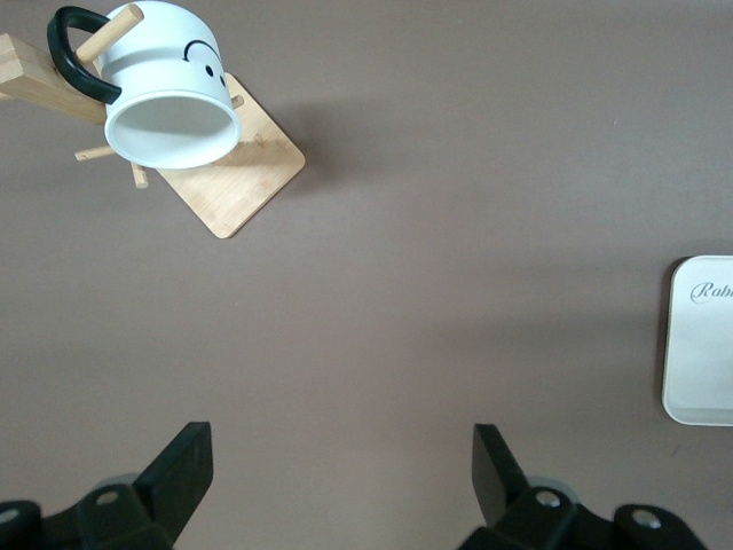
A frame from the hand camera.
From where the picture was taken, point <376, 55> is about 563 millimeters away.
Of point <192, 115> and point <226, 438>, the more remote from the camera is point <226, 438>.
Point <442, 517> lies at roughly 625 millimeters from the camera.
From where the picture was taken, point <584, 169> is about 559 millimeters away.
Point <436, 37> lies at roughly 555 millimeters from the camera.
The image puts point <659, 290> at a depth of 569 millimeters.
